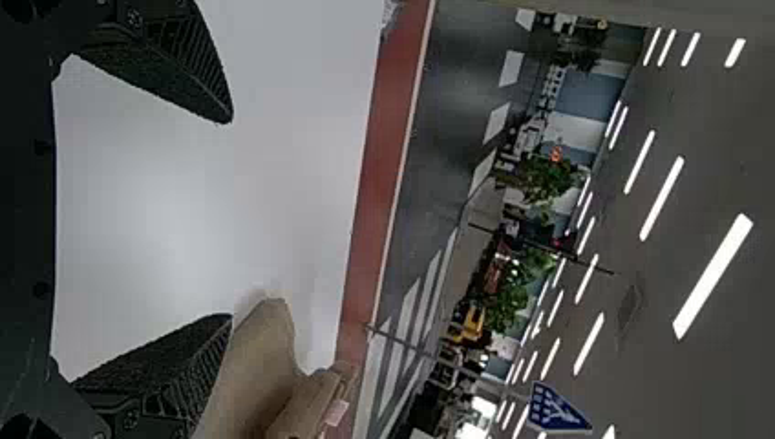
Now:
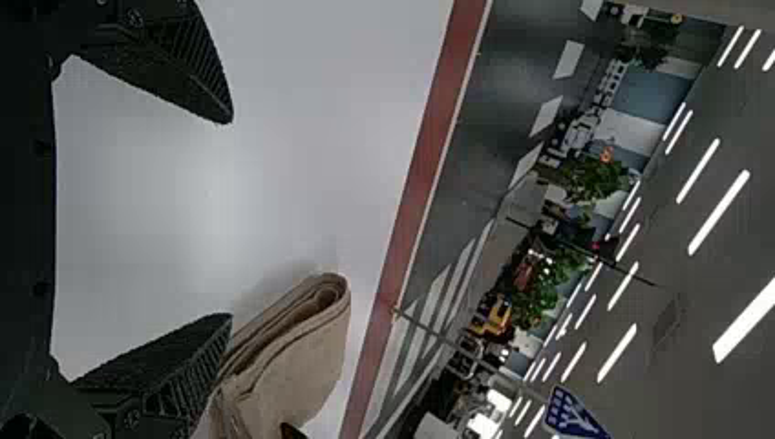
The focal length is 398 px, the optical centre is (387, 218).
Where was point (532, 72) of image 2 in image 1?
[478, 81]
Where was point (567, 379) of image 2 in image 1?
[546, 376]
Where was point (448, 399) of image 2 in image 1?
[434, 412]
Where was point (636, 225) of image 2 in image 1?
[592, 219]
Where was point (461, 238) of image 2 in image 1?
[428, 249]
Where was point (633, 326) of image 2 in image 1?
[600, 315]
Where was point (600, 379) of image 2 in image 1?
[576, 371]
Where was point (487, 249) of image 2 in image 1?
[454, 258]
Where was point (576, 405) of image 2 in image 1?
[556, 398]
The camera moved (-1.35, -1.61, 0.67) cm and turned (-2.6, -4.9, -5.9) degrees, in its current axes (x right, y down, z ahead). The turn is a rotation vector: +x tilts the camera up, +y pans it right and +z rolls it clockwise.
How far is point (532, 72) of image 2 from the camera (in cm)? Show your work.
Same point in image 1: (478, 81)
Lens distortion: small
Without the rotation = (478, 81) rotated by (2.6, 4.9, 5.9) degrees = (532, 69)
Disparity in y = 69 - 72 = -3 px, too small to triangulate
Depth by eye ≈ 459.4 cm
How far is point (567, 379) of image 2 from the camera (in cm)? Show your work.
Same point in image 1: (546, 376)
Lens distortion: small
Without the rotation = (546, 376) rotated by (2.6, 4.9, 5.9) degrees = (567, 378)
Disparity in y = 378 - 379 = -1 px, too small to triangulate
Depth by eye ≈ 823.9 cm
